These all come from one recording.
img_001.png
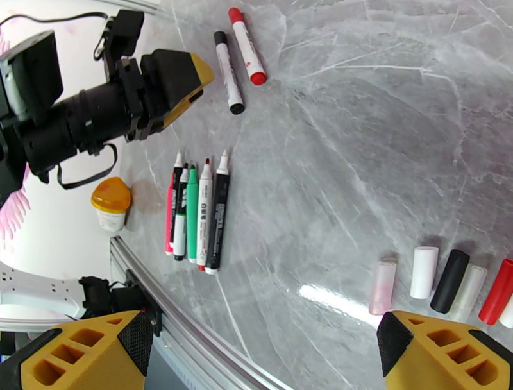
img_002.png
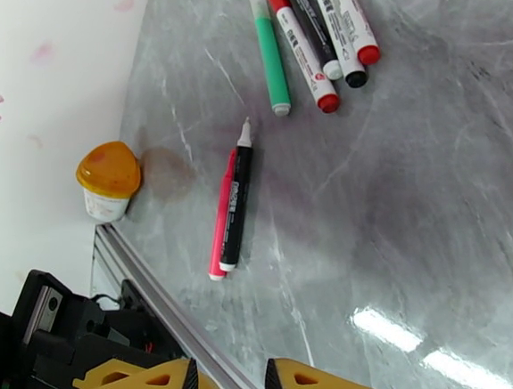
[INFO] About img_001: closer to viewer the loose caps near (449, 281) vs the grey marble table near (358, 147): the loose caps
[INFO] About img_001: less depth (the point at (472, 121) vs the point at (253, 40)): the point at (472, 121)
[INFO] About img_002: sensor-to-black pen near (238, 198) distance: 33.2 centimetres
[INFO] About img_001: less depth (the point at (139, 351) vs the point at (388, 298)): the point at (139, 351)
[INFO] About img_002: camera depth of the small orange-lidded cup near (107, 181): 50.1 centimetres
